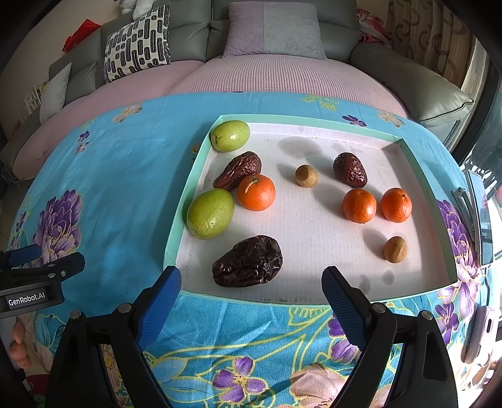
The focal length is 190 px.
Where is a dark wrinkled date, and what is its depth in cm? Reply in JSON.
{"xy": [255, 260], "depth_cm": 13.4}
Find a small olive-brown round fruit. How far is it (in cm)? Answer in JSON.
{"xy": [394, 248], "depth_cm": 14.1}
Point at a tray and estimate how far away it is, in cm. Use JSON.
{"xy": [307, 222], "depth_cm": 18.2}
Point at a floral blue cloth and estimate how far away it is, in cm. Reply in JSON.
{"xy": [103, 197], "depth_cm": 21.3}
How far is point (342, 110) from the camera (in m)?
0.304
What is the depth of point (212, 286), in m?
0.155
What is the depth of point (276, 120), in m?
0.243
